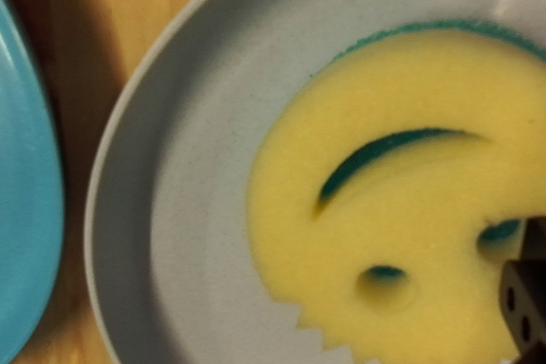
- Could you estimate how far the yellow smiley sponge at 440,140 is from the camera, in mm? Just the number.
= 144
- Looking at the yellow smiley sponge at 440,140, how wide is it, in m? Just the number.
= 0.073
